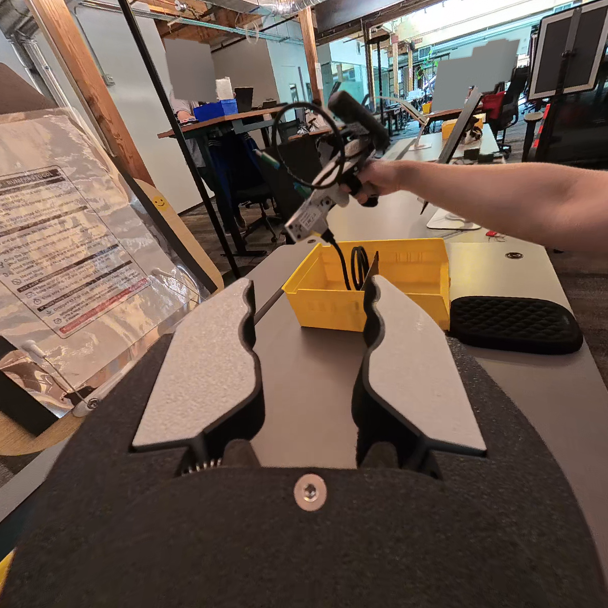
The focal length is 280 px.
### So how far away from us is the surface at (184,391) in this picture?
The surface at (184,391) sits 7.3 centimeters from the camera.

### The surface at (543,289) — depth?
The depth of the surface at (543,289) is 51.6 centimeters.

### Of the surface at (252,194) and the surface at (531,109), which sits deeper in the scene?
Between the surface at (531,109) and the surface at (252,194), the one that lies farther from the camera is the surface at (531,109).

